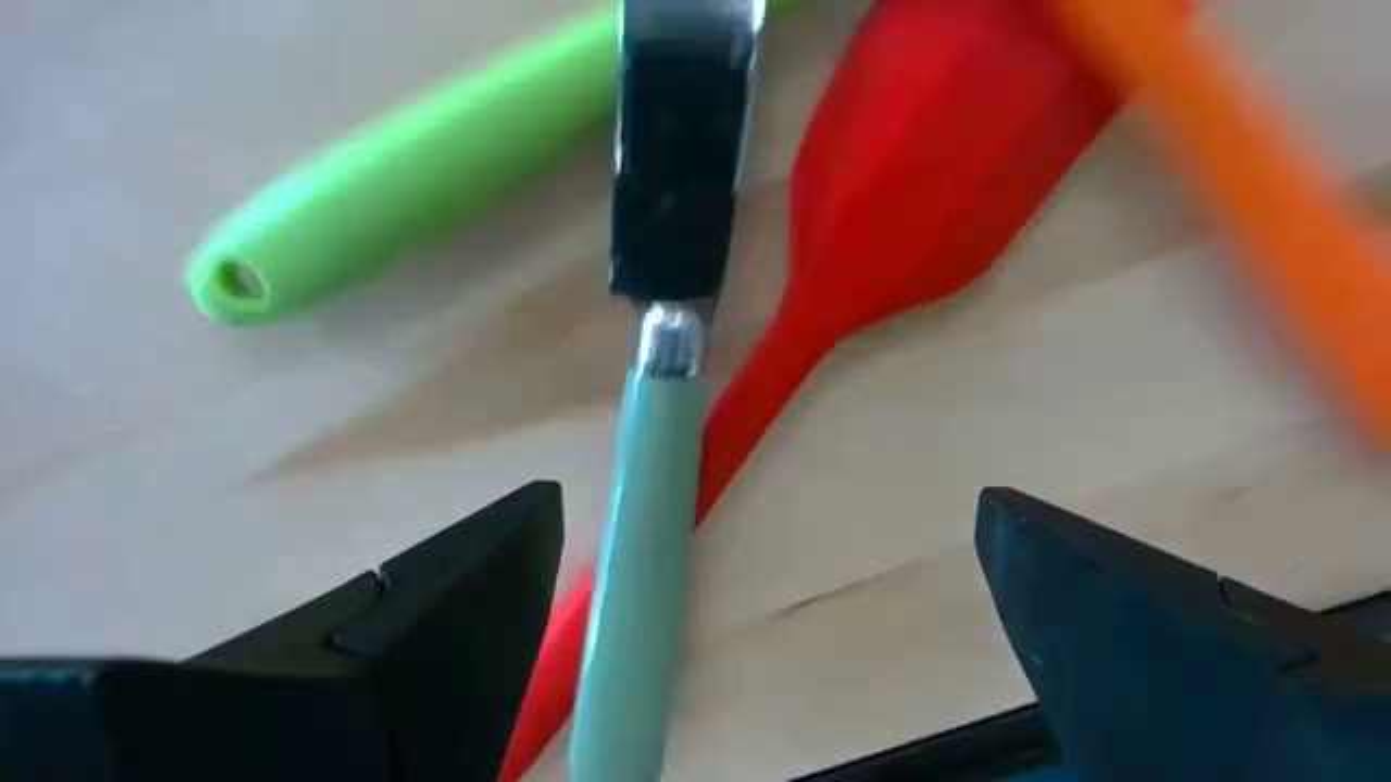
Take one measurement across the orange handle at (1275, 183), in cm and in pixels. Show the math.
True span ≈ 1.8 cm
Opposite edges: (1219, 227), (1315, 153)
Apparent span = √((1315 - 1219)² + (227 - 153)²) = 121 px
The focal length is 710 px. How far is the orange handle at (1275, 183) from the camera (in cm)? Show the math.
Depth = focal length · true span / apparent span = 710 · 1.8 / 121 = 10.6 cm
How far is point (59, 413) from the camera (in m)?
0.124
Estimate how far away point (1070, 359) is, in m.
0.126
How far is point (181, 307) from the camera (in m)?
0.117
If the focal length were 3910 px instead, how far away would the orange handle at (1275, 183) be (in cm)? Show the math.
Depth = focal length · true span / apparent span = 3910 · 1.8 / 121 = 58.2 cm
